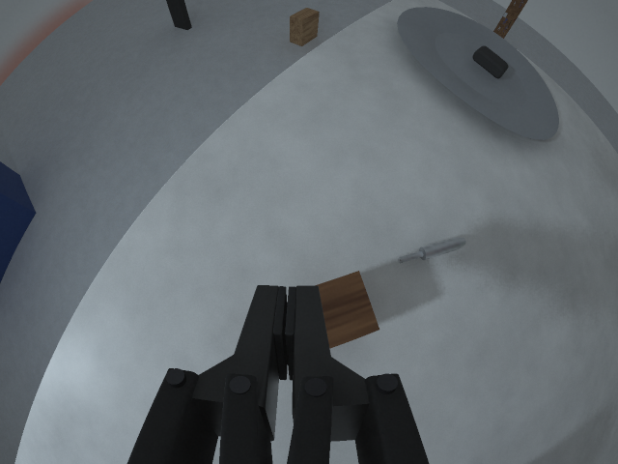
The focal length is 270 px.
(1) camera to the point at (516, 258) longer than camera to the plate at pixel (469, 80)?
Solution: no
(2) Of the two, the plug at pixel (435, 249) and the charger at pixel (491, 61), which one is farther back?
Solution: the charger
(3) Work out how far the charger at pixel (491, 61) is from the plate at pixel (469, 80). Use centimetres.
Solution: 5.3 centimetres
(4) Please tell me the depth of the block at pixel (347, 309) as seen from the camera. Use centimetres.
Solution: 13.0 centimetres
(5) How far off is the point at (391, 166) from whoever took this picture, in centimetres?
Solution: 19.0 centimetres
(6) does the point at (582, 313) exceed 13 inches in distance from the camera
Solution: no
